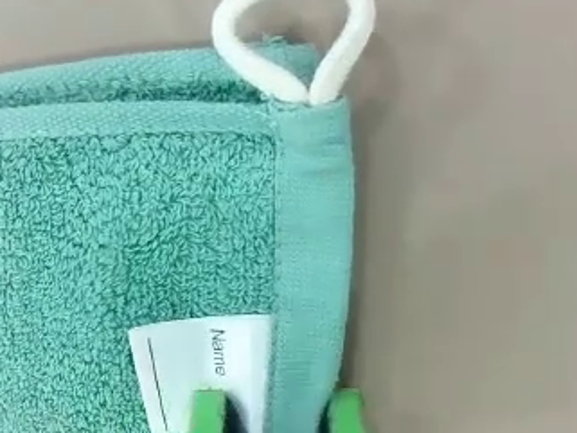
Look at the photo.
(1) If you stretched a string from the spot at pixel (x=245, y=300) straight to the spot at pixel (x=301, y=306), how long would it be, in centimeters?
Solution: 1.2 cm
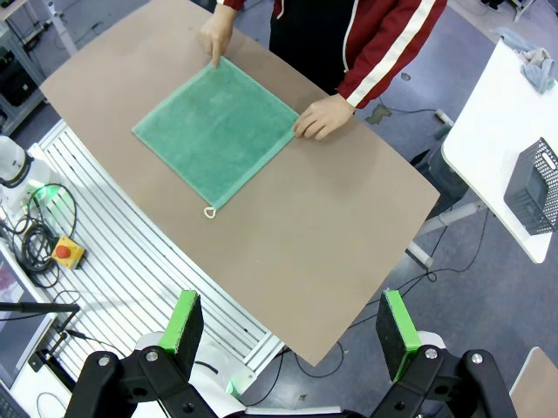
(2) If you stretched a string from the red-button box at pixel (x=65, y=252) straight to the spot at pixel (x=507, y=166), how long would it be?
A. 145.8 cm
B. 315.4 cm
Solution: A
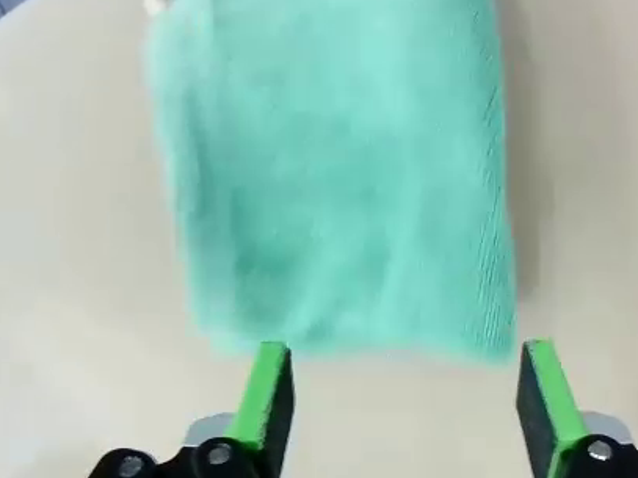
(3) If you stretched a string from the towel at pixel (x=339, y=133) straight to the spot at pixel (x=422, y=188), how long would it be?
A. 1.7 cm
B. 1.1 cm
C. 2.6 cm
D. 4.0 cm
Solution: D
